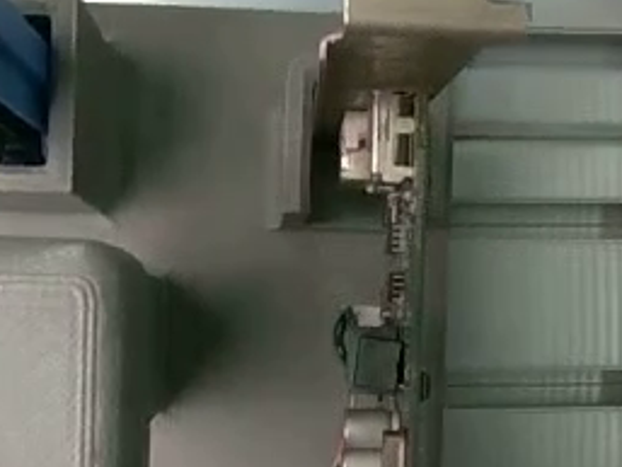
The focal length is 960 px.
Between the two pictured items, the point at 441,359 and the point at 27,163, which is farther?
the point at 441,359

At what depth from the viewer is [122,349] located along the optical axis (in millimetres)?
77

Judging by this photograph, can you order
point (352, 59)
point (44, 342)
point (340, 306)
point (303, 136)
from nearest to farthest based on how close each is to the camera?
point (44, 342) → point (352, 59) → point (303, 136) → point (340, 306)

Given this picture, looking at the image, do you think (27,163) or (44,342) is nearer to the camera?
(44,342)

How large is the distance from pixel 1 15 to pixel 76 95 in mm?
32

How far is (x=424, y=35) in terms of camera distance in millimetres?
102

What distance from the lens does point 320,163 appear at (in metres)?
0.192

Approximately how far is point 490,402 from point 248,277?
0.064 meters

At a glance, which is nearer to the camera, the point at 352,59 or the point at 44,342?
the point at 44,342

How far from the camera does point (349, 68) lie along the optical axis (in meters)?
0.124

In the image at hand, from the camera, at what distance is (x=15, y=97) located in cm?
16.1

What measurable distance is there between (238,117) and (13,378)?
0.149m

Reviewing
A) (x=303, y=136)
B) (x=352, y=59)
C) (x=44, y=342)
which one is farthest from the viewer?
(x=303, y=136)

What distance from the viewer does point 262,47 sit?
0.220m

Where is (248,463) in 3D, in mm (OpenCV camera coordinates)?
(-14, 52, 213)

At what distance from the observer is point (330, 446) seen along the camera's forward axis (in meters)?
0.214

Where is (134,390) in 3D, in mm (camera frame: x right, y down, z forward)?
(-15, 13, 79)

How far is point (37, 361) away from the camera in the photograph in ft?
0.244

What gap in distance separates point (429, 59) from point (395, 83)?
0.064ft

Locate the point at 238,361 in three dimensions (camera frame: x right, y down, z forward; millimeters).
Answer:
(-16, 29, 214)

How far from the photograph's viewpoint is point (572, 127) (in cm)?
22.7

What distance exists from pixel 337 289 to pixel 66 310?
144 millimetres

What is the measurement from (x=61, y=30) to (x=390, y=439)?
0.097 m
